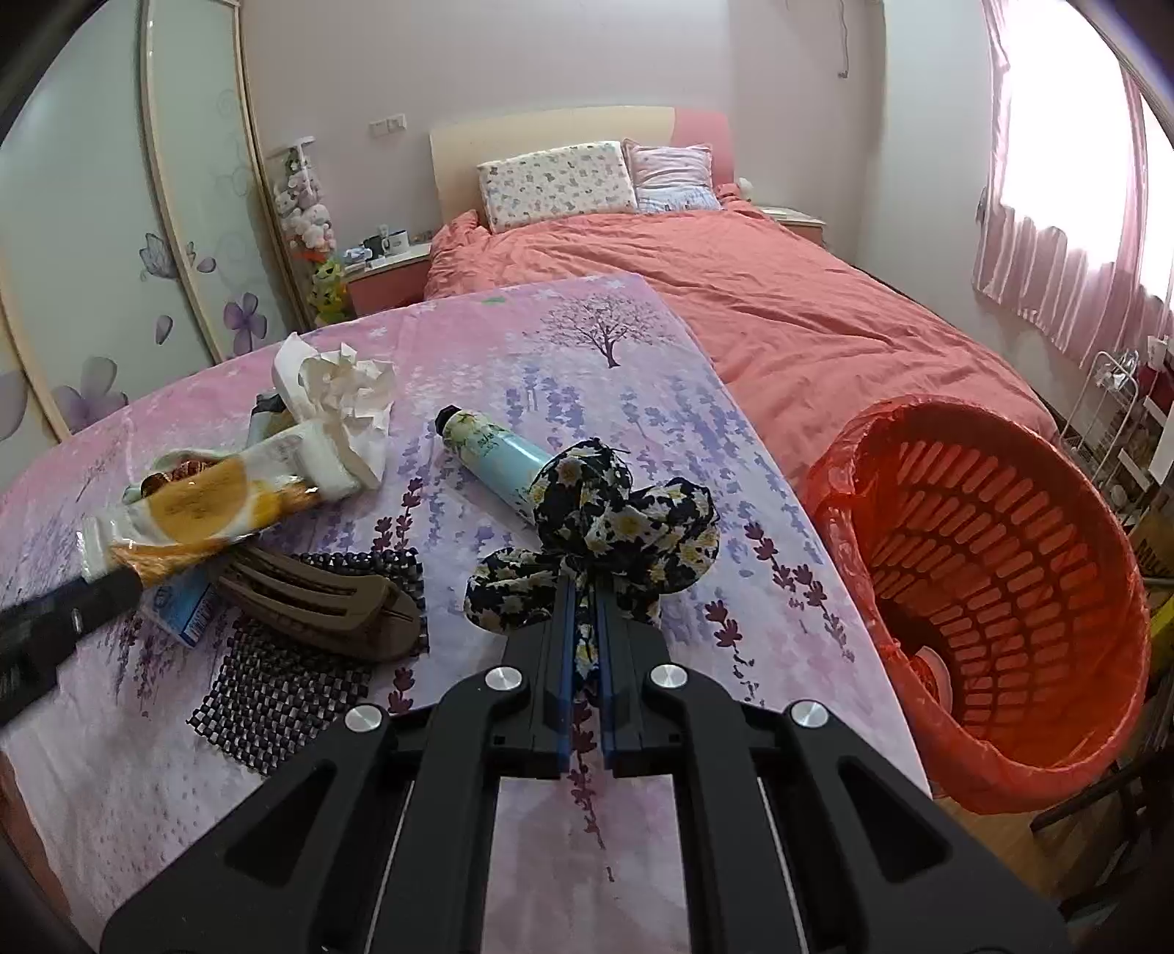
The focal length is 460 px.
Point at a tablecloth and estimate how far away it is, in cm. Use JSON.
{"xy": [661, 412], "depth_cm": 24.6}
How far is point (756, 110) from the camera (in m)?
1.738
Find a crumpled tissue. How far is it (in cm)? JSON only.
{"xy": [345, 397], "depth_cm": 22.3}
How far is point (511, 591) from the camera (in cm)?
12.7
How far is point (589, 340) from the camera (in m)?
0.314
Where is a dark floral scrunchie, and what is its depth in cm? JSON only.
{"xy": [602, 529], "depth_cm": 11.6}
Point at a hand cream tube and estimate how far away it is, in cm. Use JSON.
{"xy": [492, 456], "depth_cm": 20.0}
